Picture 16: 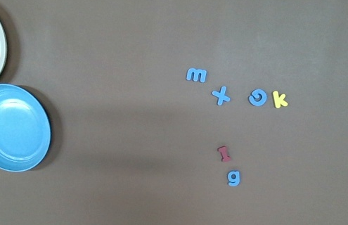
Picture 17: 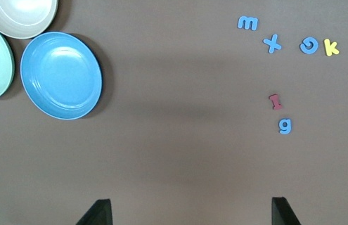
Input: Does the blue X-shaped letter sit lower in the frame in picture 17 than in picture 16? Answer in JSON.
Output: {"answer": "no"}
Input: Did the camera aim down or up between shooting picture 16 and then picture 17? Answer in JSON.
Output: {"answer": "down"}
